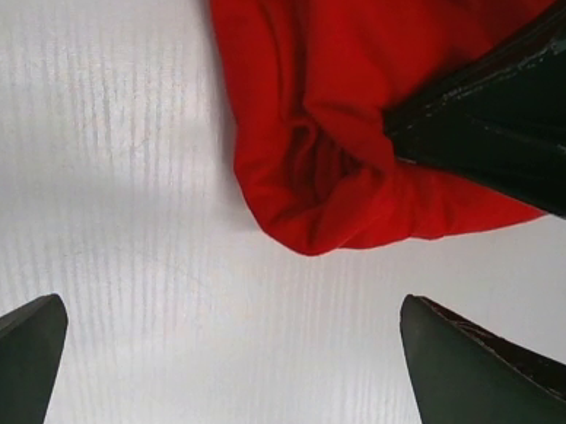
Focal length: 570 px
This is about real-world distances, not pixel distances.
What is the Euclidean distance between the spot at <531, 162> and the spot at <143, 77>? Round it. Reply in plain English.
They're about 0.14 m apart.

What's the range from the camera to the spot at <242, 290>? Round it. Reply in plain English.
The camera is 0.24 m from the spot at <242, 290>.

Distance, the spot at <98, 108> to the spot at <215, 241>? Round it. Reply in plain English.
About 0.07 m.

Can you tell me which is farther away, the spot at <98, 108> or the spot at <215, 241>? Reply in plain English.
The spot at <215, 241>.

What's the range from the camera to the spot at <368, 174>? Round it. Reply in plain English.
The camera is 0.22 m from the spot at <368, 174>.

